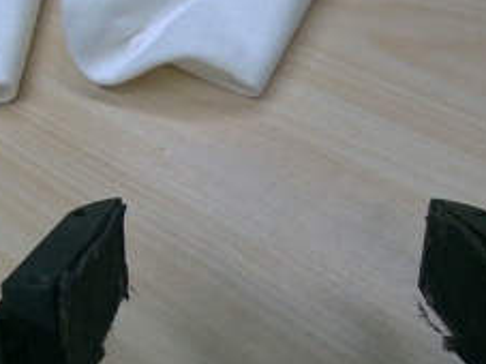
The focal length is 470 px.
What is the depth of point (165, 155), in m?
0.154
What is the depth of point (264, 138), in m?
0.154
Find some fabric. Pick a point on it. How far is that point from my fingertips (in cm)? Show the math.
Where the fingertips would meet: at (269, 226), depth ≈ 11.2 cm
Fabric: at (193, 5), depth ≈ 16.5 cm
Ahead = object depth − fingertip depth = 16.5 − 11.2 = 5.3 cm
Right of the fingertips ≈ -2.3 cm
Down from the fingertips ≈ -7.5 cm
Straight-line distance = √(ahead² + right² + down²) = √(5.3² + (-2.3)² + (-7.5)²) = 9.5 cm
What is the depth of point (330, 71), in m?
0.166
